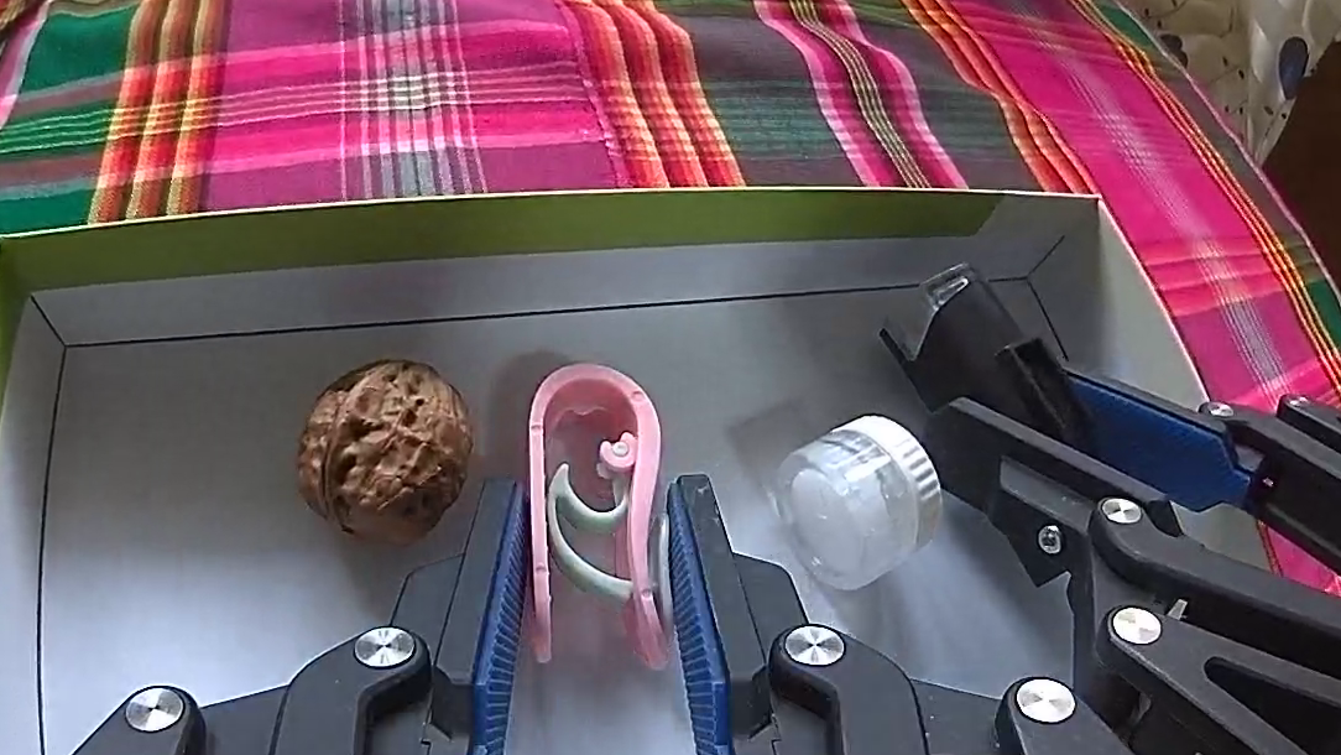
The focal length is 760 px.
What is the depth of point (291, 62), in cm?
18.2
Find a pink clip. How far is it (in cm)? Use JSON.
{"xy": [596, 395], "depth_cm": 12.6}
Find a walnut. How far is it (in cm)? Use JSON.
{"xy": [384, 446], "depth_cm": 10.8}
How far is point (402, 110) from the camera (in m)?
0.18
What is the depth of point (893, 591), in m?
0.13
